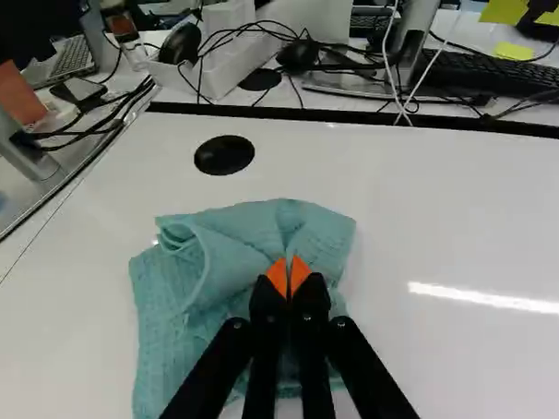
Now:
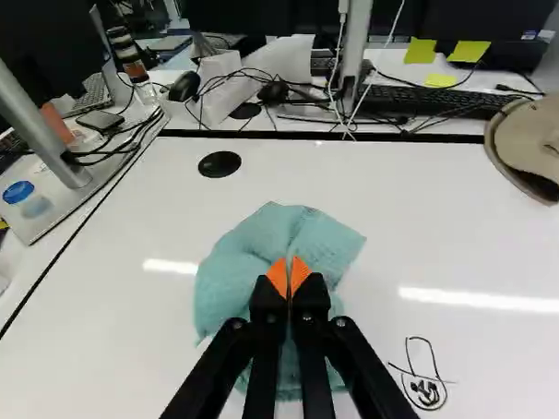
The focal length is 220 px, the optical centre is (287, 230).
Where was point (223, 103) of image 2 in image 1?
[231, 68]
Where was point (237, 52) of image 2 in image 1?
[251, 0]
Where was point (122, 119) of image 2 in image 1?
[104, 89]
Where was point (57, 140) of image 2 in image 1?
[6, 118]
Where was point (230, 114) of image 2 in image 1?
[239, 84]
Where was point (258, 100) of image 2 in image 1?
[278, 65]
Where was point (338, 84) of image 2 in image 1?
[392, 44]
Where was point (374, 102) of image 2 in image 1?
[443, 73]
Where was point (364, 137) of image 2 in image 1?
[426, 122]
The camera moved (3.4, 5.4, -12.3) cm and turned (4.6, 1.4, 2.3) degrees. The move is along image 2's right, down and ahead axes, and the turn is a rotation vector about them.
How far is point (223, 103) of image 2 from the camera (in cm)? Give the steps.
Match in image 1: (231, 68)
Lens distortion: small
Corrected for the turn = (231, 68) rotated by (-4.6, -1.4, -2.3) degrees = (223, 95)
Disparity in y = 95 - 103 = -8 px, too small to triangulate
Depth by eye: about 52.3 cm
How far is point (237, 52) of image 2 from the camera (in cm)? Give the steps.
Match in image 1: (251, 0)
Lens distortion: too large to triangulate
Depth by eye: about 58.3 cm
